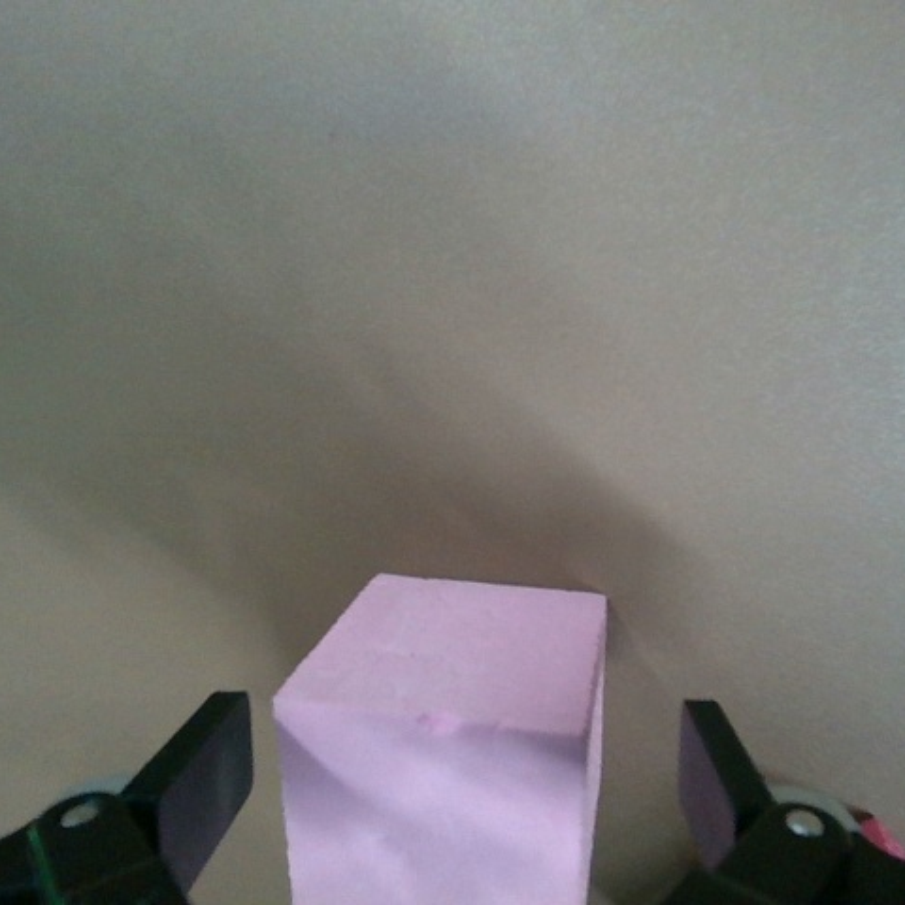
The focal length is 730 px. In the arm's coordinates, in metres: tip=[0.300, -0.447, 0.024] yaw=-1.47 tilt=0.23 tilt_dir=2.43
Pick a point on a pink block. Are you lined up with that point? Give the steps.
Pink block: pixel (442, 717)
Spot straight below the gripper: (467, 736)
Error right in the image ≈ 0.001 m
Error up in the image ≈ 0.021 m
Image right, in the arm's axes = (cos(yaw), sin(yaw)) = (cos(-1.47), sin(-1.47)) = (0.101, -0.995)
Image up, in the arm's axes = (-sin(yaw), cos(yaw)) = (0.995, 0.101)
Move = error right × image right + error up × image up = 0.001 × (0.101, -0.995) + 0.021 × (0.995, 0.101) = (0.021, 0.001) m
New position = tip + move = (0.300, -0.447) + (0.021, 0.001) = (0.321, -0.446) m
Distance to move = √(0.021² + 0.001²) = 0.021 m
Lined up (within 0.02 m)? 0.021 ≥ 0.02, so no
